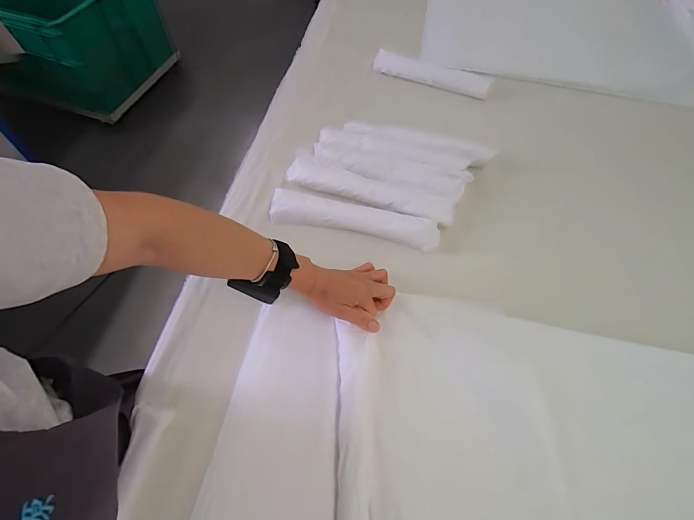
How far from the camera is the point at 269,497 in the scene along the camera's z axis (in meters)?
0.385

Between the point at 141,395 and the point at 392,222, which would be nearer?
the point at 141,395

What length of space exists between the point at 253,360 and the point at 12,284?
286 millimetres

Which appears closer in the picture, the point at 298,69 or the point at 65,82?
the point at 298,69

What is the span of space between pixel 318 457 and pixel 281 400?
80mm

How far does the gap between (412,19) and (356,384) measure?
4.127 feet

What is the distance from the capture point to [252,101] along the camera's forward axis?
1.819 m

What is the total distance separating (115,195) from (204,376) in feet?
0.814

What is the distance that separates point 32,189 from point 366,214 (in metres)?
0.409

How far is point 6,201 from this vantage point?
0.613ft

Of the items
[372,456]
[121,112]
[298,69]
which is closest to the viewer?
[372,456]

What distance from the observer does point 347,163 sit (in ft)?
1.937

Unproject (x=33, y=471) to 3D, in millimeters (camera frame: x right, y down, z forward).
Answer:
(-159, 107, 171)

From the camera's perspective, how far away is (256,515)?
0.376 metres

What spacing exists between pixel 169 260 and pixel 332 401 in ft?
0.837

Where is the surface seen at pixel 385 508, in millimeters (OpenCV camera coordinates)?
(42, 272, 369)

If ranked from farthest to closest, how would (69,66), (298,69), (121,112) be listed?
1. (121,112)
2. (69,66)
3. (298,69)

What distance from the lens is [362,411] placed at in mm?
413

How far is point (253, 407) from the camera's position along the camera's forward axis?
41.9cm

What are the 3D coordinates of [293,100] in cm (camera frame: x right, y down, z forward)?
(-11.5, -34.2, 72.4)

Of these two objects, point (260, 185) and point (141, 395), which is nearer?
point (141, 395)

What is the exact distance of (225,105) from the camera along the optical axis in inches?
69.65

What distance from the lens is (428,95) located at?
2.432 ft
